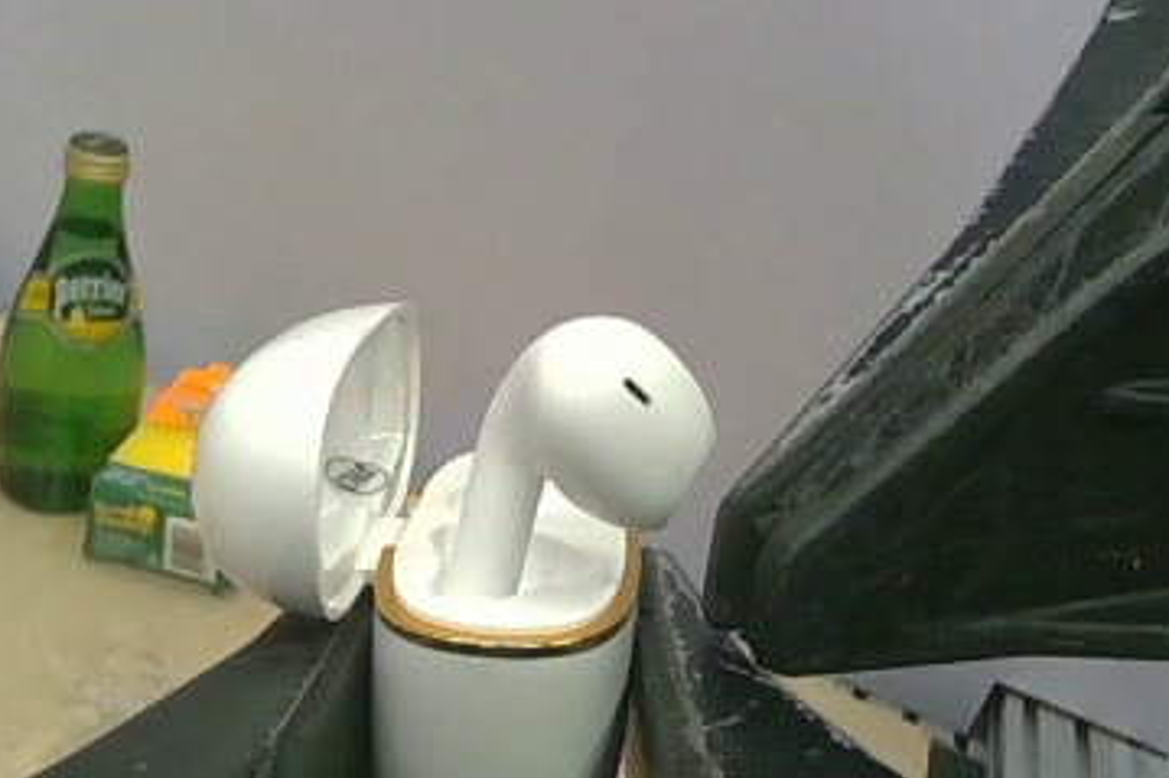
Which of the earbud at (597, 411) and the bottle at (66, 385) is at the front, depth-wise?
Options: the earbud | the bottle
the earbud
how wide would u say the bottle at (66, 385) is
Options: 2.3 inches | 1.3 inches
2.3 inches
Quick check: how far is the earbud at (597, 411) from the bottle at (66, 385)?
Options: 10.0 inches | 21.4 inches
21.4 inches
